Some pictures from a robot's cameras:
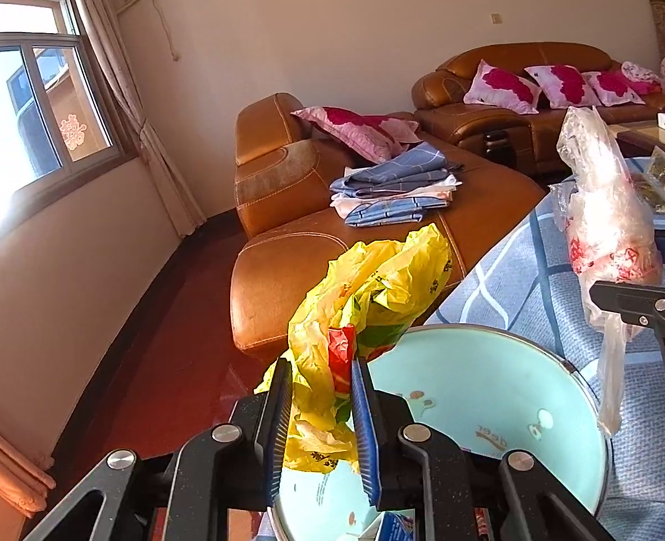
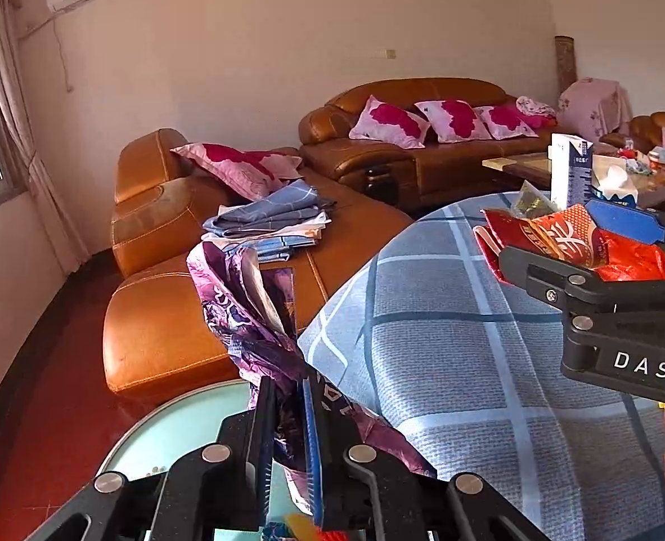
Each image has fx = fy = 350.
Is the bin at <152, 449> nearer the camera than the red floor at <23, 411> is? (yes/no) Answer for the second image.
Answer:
Yes.
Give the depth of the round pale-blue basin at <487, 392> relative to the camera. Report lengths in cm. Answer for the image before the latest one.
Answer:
27 cm.
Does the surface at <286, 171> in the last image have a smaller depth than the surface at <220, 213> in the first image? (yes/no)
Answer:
Yes.
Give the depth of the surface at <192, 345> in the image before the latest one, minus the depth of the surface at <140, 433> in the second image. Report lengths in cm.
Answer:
126 cm.
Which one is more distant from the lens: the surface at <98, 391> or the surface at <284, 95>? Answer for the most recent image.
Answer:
The surface at <284, 95>.
